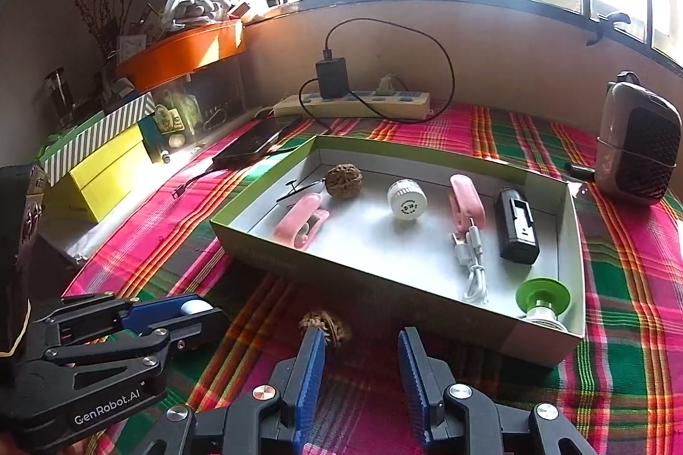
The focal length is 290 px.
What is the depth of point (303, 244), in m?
0.208
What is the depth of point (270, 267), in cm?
19.5
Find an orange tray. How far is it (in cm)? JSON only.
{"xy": [173, 57], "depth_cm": 32.3}
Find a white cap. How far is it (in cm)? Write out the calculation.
Location: (406, 197)
Edges: (399, 180), (415, 218)
Apparent size = sqrt((415 - 399)^2 + (218 - 180)^2) = 41 px
Physical size: about 3.1 cm
Distance = focal length * physical size / apparent size = 290 * 3.1 / 41 = 21.9 cm
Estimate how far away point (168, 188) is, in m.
0.325
